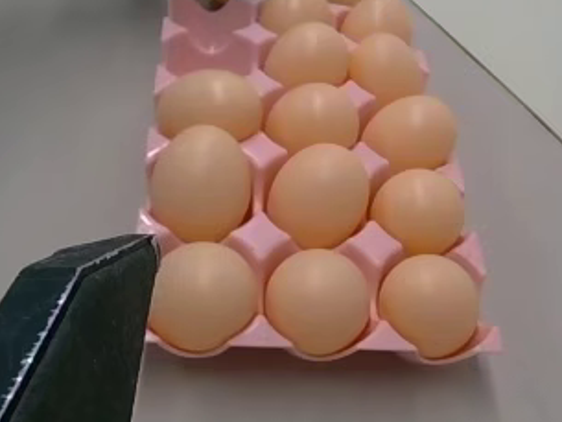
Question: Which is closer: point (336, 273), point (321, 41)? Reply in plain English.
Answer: Point (336, 273) is the nearer one.

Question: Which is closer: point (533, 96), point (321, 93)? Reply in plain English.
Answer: Point (321, 93) is the nearer one.

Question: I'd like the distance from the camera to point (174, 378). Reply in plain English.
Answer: Its depth is about 26.5 cm.

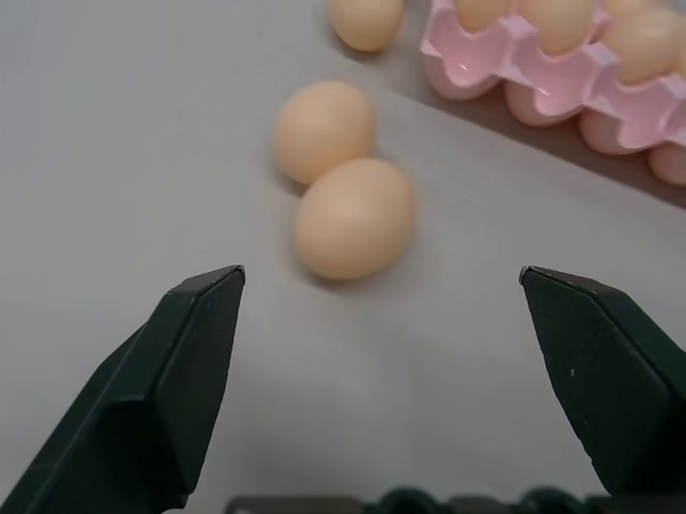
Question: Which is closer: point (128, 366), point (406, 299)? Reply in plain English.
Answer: Point (128, 366) is the nearer one.

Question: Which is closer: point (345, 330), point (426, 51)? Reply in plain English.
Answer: Point (345, 330) is the nearer one.

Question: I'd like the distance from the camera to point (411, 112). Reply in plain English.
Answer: Its depth is about 21.1 cm.

